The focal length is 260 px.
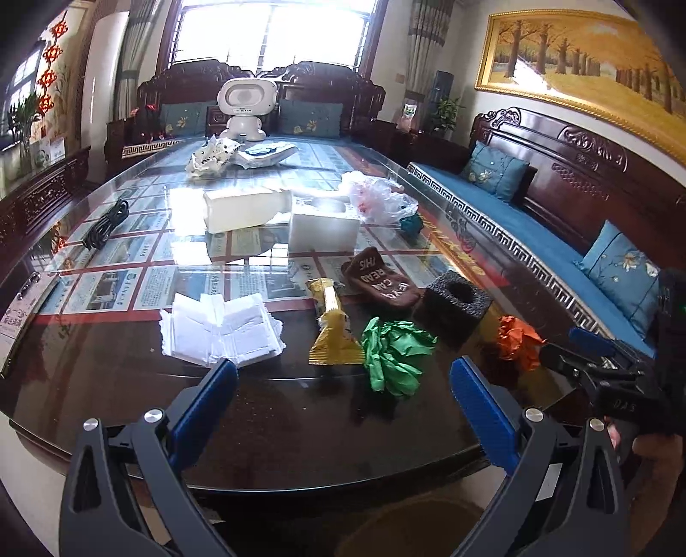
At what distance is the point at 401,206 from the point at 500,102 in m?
1.966

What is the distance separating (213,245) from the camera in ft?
0.993

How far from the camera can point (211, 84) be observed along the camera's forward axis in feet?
4.918

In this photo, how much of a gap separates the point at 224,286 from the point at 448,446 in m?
0.249

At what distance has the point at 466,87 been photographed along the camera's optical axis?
5.554ft

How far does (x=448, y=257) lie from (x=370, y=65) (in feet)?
7.846

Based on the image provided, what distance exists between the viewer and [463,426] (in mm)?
173

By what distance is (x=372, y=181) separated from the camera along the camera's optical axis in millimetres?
419

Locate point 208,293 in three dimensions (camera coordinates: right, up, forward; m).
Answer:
(-0.135, -0.007, 0.237)

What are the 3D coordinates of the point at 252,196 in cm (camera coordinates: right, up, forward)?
(-12.3, 12.0, 32.3)

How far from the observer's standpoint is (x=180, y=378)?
6.33 inches

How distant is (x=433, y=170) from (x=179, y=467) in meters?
1.830

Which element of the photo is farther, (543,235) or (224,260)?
(543,235)

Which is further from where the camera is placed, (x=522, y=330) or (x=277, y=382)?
(x=522, y=330)

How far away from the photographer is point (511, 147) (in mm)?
1373

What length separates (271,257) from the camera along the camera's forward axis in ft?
0.999

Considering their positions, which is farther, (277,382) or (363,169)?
(363,169)

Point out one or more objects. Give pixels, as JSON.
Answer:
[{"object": "glass worktop", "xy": [128, 385]}]
